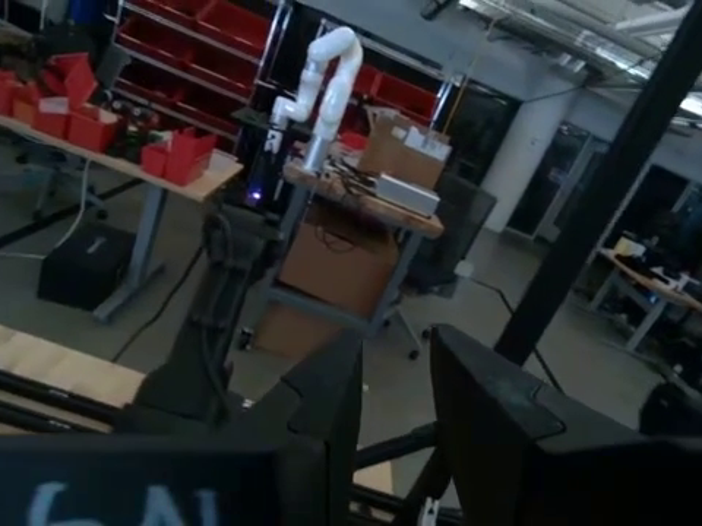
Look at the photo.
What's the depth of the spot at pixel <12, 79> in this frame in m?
Around 1.95 metres.

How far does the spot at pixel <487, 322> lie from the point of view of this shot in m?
Around 4.16 metres.

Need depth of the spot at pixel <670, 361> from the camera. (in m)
Around 4.71 metres.

